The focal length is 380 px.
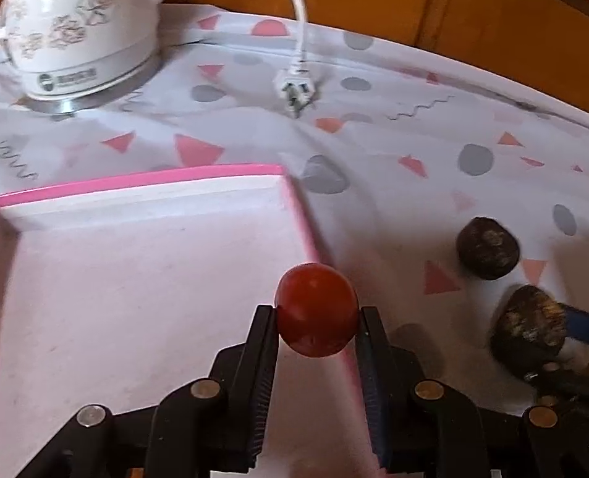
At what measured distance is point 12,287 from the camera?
169mm

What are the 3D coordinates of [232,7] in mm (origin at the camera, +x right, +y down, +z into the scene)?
(-73, -256, 362)

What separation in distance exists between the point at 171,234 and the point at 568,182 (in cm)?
34.2

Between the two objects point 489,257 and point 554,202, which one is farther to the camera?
point 554,202

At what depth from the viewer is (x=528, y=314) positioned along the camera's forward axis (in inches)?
6.98

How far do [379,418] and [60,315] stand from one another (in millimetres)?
165

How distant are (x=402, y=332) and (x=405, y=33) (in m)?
0.339

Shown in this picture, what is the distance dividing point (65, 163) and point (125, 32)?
0.122 metres

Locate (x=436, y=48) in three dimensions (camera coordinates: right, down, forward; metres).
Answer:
(0.159, -0.215, 0.370)

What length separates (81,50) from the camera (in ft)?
0.790

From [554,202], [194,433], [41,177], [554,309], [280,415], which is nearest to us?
[194,433]

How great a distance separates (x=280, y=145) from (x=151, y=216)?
93 mm

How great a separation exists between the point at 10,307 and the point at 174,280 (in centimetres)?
9.8

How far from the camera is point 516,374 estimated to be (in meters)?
0.175

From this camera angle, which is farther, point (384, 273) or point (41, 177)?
point (41, 177)

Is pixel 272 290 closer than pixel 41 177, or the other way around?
pixel 272 290

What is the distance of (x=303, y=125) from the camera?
24.9cm

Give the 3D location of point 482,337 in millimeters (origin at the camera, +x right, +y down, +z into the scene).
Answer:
(105, 57, 191)

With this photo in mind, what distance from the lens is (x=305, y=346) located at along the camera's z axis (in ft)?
0.373

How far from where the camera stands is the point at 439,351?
0.168m

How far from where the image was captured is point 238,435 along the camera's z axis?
0.071 meters

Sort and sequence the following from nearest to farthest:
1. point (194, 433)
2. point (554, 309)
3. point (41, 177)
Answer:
point (194, 433) → point (554, 309) → point (41, 177)

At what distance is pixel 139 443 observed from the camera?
6.7 centimetres
